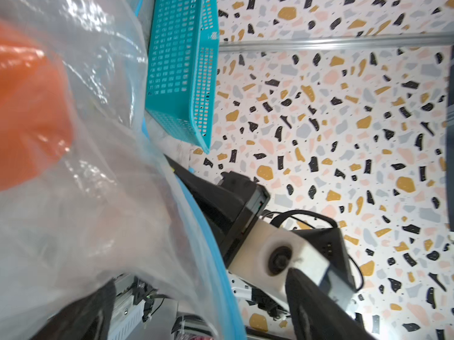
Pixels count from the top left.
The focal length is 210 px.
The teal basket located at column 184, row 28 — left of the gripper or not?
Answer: Yes.
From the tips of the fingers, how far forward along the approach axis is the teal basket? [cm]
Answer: Approximately 36.4 cm.
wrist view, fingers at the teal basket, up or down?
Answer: Up.
